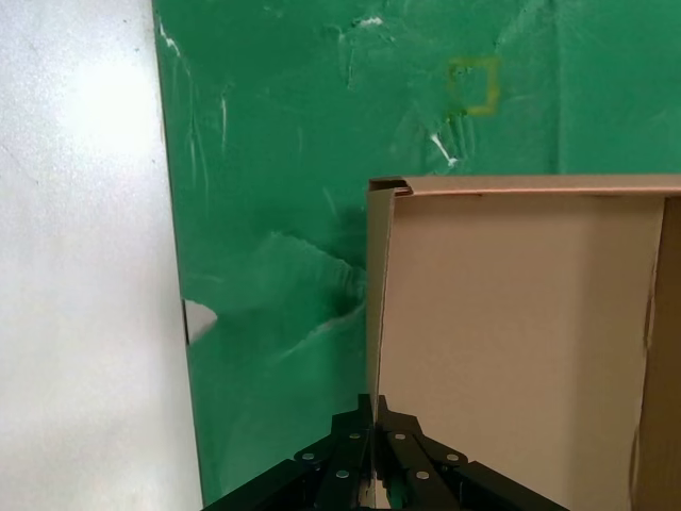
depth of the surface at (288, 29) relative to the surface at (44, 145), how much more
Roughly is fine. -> 3 centimetres
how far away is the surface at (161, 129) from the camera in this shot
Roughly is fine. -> 21 centimetres
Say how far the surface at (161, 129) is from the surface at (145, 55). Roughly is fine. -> 4 centimetres
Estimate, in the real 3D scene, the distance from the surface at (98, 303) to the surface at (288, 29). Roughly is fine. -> 18 centimetres
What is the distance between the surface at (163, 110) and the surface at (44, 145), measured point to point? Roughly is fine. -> 6 centimetres
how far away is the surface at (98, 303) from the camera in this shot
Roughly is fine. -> 21 centimetres
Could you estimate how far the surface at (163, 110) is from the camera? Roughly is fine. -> 21 centimetres
